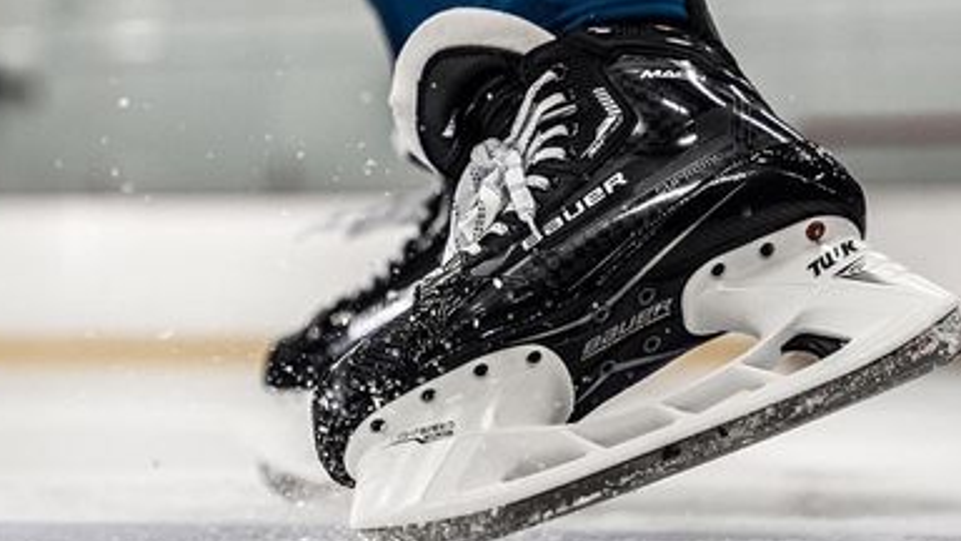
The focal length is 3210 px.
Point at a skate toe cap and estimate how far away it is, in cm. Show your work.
Location: (356, 396)
Edges: (319, 457), (394, 339)
Apparent size = sqrt((394 - 319)^2 + (457 - 339)^2) = 140 px
Actual size ≈ 6.1 cm
Depth = focal length * actual size / apparent size = 3210 * 6.1 / 140 = 139.9 cm
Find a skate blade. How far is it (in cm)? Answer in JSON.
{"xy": [681, 449], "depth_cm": 136.3}
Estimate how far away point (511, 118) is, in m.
1.45
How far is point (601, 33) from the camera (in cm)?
143.8
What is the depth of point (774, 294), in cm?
139.5
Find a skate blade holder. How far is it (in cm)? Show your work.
Location: (666, 409)
Edges: (356, 494), (942, 289)
Apparent size = sqrt((942 - 356)^2 + (494 - 289)^2) = 621 px
Actual size ≈ 26.6 cm
Depth = focal length * actual size / apparent size = 3210 * 26.6 / 621 = 137.5 cm
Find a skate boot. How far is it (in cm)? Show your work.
Location: (609, 281)
Edges: (319, 437), (839, 166)
Apparent size = sqrt((839 - 319)^2 + (437 - 166)^2) = 586 px
Actual size ≈ 25.7 cm
Depth = focal length * actual size / apparent size = 3210 * 25.7 / 586 = 140.8 cm
